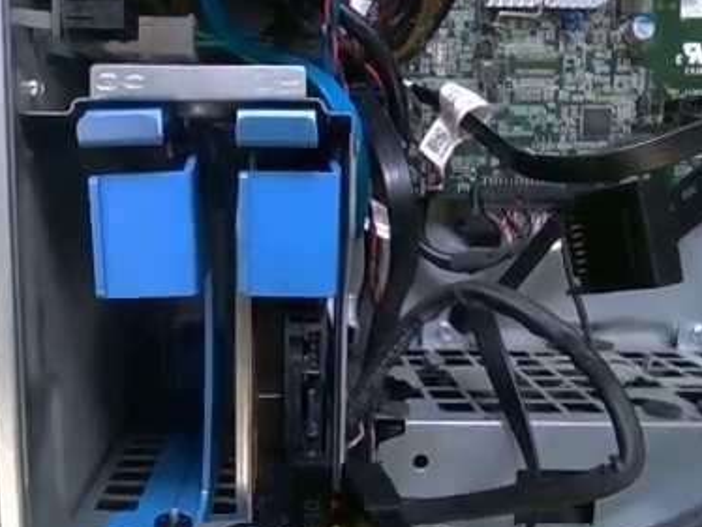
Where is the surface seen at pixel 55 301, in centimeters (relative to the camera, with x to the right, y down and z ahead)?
(-7.1, 0.9, 17.2)

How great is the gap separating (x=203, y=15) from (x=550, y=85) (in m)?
0.143

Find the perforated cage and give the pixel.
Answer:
(635, 387)

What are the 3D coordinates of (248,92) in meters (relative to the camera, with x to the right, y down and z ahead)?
(-0.021, -0.035, 0.149)

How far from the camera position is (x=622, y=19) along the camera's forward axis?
0.291 metres

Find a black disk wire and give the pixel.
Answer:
[370,464]

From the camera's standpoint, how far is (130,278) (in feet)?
0.494

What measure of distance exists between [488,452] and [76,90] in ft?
0.505

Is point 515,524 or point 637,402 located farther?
point 637,402

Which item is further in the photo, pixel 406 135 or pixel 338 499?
pixel 406 135

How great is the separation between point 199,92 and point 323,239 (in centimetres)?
3.9

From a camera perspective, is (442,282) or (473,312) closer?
(473,312)

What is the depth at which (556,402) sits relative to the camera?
246mm

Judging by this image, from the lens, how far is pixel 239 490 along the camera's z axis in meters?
0.168

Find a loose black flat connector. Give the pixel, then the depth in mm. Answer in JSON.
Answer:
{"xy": [620, 244], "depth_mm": 101}

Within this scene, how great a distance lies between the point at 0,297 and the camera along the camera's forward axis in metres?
0.137

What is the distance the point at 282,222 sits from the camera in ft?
0.501

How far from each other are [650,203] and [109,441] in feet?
0.627

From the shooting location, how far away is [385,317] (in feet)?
0.664

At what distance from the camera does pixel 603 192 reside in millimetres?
101
